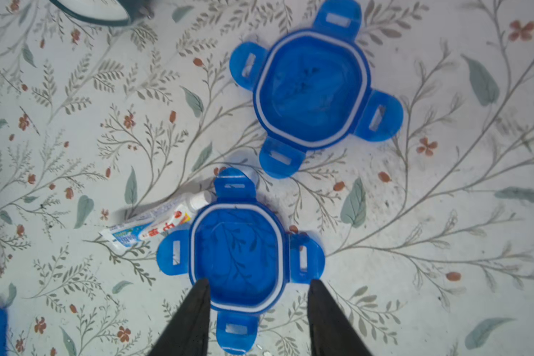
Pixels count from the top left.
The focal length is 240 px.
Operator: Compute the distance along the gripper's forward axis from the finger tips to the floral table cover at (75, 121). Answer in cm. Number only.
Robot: 17.7
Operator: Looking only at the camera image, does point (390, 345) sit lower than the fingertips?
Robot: Yes.
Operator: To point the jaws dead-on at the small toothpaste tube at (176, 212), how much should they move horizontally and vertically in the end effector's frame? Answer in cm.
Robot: 6.8 to the left and 3.8 down
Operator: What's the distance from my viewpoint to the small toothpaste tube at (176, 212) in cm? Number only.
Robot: 19.6
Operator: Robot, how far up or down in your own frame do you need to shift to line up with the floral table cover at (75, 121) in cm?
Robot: 0.6 up
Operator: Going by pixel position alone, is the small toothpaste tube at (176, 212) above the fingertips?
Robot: Yes.
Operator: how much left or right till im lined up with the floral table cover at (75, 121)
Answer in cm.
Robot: 19.4 to the left
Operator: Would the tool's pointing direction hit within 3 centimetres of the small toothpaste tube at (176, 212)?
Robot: No.
